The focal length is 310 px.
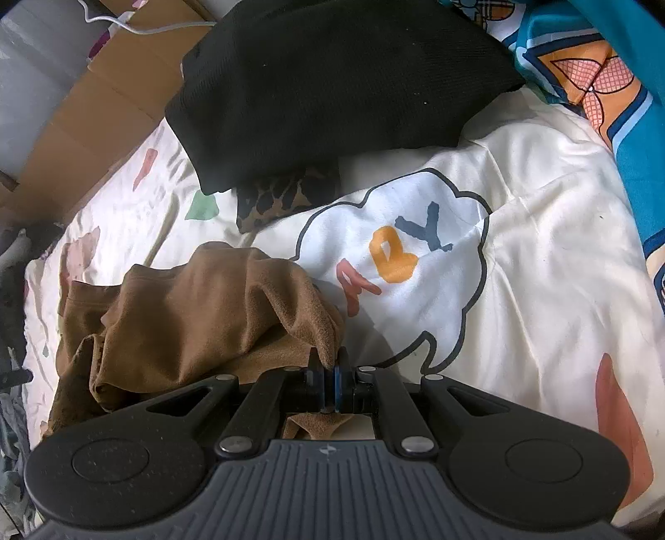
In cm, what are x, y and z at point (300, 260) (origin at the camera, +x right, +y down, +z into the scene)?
(-2.2, -1.3, 23.4)

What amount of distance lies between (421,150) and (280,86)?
4.69 inches

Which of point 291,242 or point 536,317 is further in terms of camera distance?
point 291,242

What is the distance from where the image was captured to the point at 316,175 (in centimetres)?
23.2

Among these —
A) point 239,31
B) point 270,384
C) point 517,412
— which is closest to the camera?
point 517,412

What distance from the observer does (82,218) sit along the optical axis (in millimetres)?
520

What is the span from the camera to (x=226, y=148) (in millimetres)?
229

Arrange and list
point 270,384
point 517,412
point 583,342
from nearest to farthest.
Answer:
1. point 517,412
2. point 270,384
3. point 583,342

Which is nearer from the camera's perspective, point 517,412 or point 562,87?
point 517,412

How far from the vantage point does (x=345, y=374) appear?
0.335 feet

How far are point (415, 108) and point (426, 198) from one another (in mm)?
66

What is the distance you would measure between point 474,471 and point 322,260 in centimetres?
19.0

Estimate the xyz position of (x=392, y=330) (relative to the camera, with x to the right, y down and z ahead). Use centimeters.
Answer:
(3.8, 3.2, 18.4)

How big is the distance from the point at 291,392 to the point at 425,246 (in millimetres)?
140

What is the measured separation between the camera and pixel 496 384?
0.483 ft

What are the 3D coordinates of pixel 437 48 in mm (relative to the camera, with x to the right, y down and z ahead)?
(84, -180, 183)

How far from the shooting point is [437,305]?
0.175 meters

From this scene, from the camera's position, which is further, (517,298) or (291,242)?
(291,242)

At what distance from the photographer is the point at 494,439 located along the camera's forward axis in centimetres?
5.3

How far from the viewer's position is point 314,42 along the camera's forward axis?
197 millimetres

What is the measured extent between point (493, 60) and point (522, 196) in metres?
0.121

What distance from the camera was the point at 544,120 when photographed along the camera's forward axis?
7.46 inches
